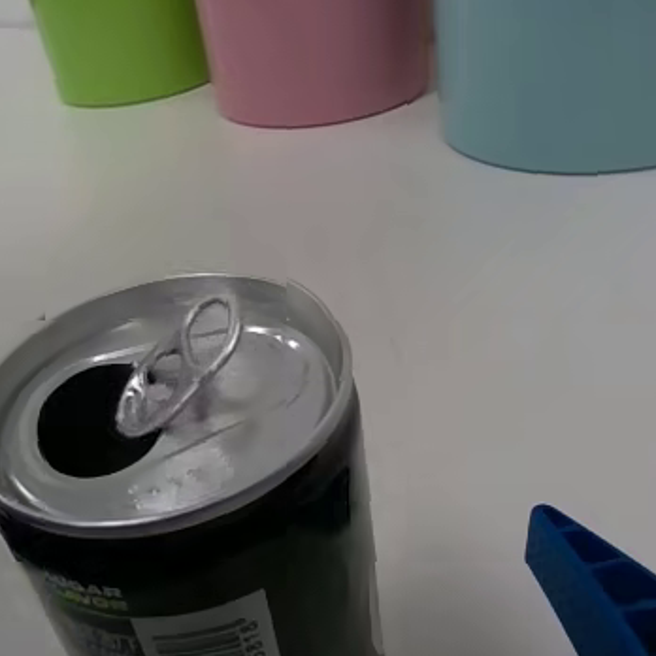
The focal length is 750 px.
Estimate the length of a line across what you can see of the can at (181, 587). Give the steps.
True span: about 4.7 cm
Opposite edges: (43, 602), (374, 568)
Span in pixels = sqrt((374 - 43)^2 + (602 - 568)^2) = 333 px
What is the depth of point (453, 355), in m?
0.259
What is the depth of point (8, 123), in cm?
59.5
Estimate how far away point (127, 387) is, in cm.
10.4
